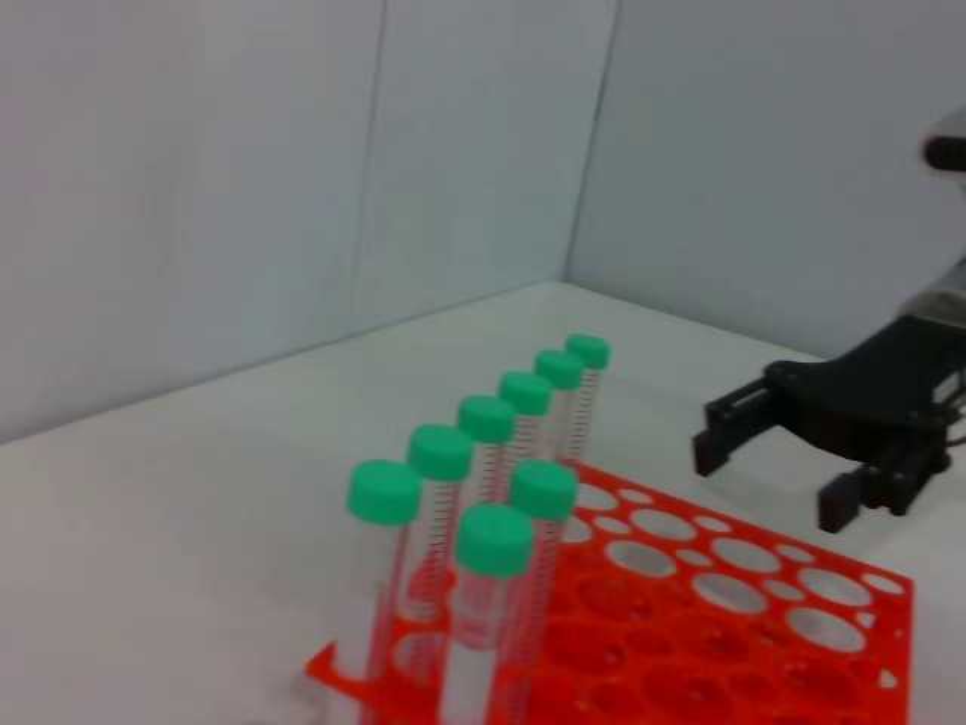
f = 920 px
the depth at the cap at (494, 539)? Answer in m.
Close to 0.245 m.
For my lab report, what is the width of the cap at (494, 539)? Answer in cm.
Best guess: 2.1 cm.
